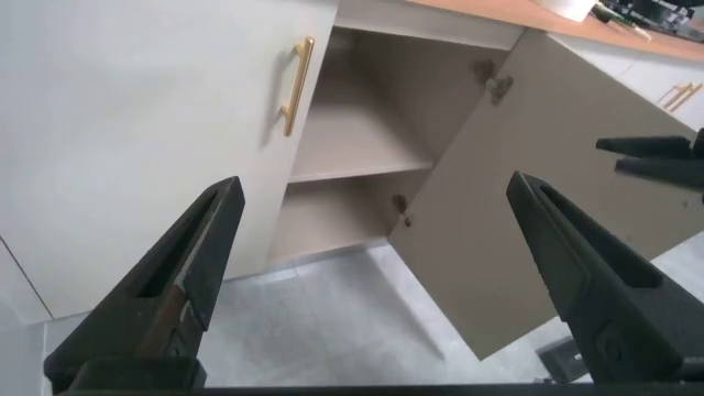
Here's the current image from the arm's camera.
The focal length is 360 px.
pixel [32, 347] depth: 24.9 inches
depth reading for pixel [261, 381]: 31.4 inches
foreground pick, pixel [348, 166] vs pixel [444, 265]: Pixel [348, 166]
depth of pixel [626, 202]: 22.2 inches
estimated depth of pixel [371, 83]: 40.2 inches
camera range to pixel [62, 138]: 15.1 inches
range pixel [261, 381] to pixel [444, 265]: 20.1 inches
